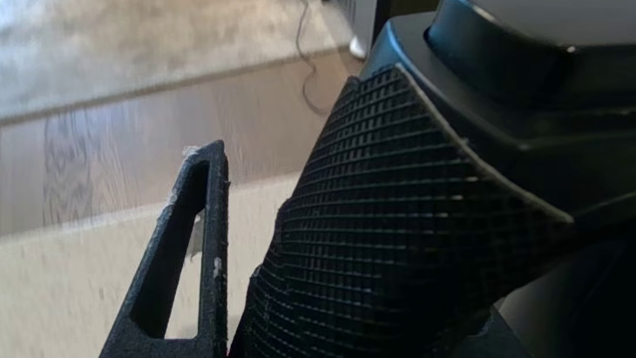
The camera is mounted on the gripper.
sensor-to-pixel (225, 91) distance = 1.70 meters.
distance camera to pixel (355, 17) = 1.81 meters.
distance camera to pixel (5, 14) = 1.93 meters.
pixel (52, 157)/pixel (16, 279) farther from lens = Pixel (52, 157).
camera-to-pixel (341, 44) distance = 1.85 meters.
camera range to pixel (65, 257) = 0.35 meters.
